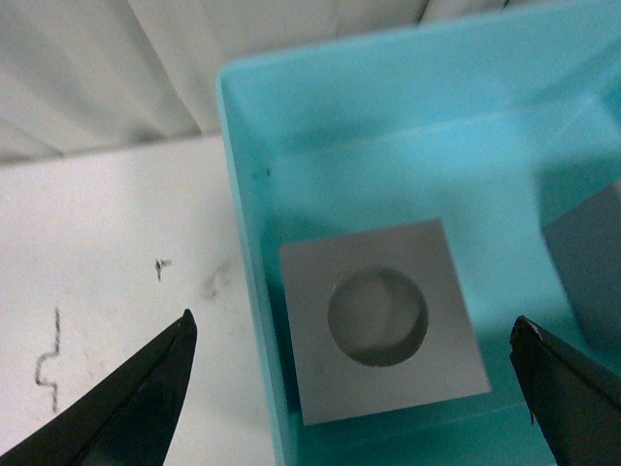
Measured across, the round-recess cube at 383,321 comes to 87 millimetres.
